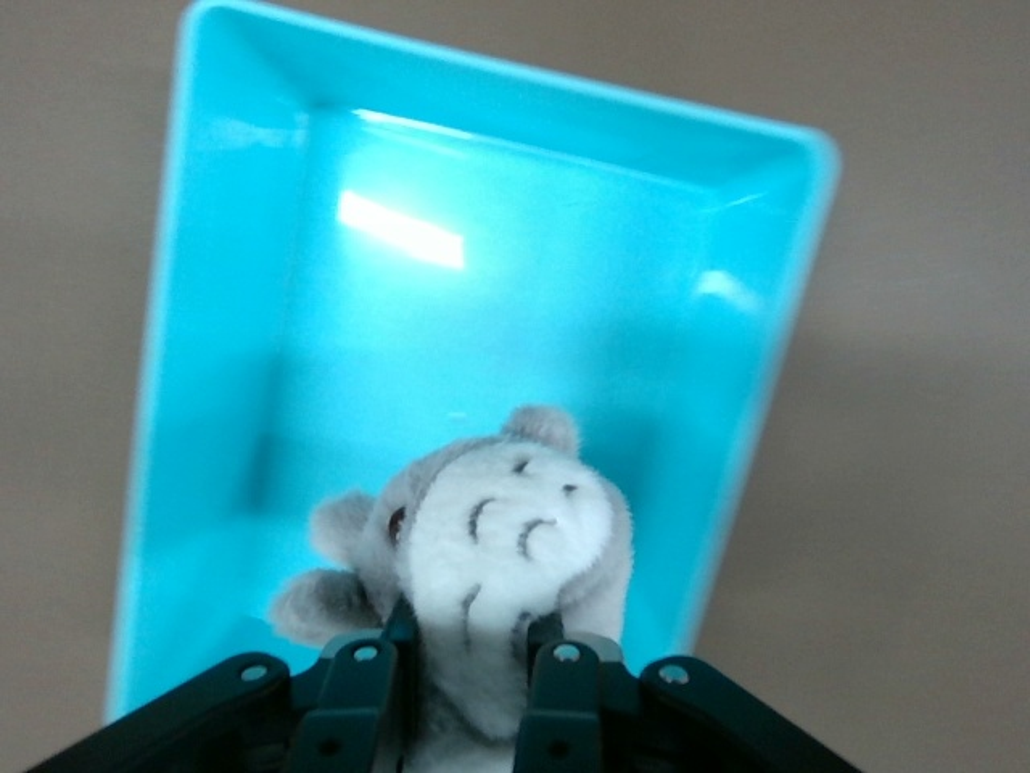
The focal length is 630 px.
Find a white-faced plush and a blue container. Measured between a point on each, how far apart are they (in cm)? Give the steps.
White-faced plush: pixel (499, 532), depth: about 14.0 cm
Blue container: pixel (420, 240), depth: about 33.1 cm
Difference in the image plane: about 12.2 cm
Depth difference = 33.1 - 14.0 = 19.1 cm
Distance = sqrt(difference in the image plane^2 + depth difference^2) = sqrt(12.2^2 + 19.1^2) = 22.7 cm
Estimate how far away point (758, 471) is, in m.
0.35
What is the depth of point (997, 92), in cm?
31.2
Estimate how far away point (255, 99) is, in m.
0.27
